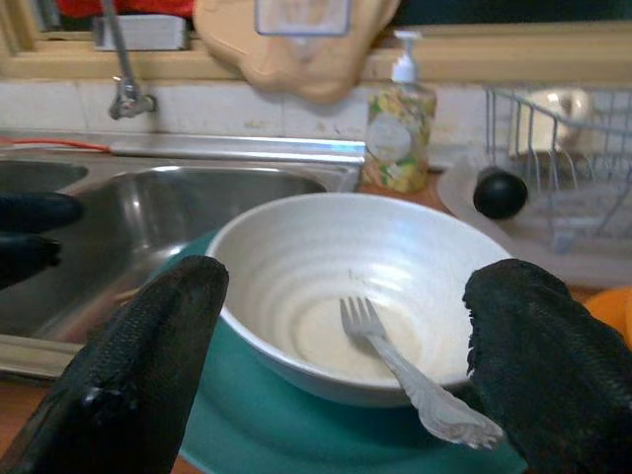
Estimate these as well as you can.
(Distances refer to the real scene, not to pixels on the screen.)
the spot at pixel (317, 174)–the spot at pixel (596, 203) distance	12.9 in
less depth (the spot at pixel (161, 445) vs the spot at pixel (596, 203))	the spot at pixel (161, 445)
the spot at pixel (317, 174) vs the spot at pixel (142, 95) farther	the spot at pixel (142, 95)
the spot at pixel (239, 406) depth (from camera)	7.8 in
measured depth of the spot at pixel (298, 177)	21.8 in
the spot at pixel (226, 449) depth estimate	6.5 in
spatial distance the spot at pixel (298, 177) to the spot at pixel (226, 449)	16.7 in
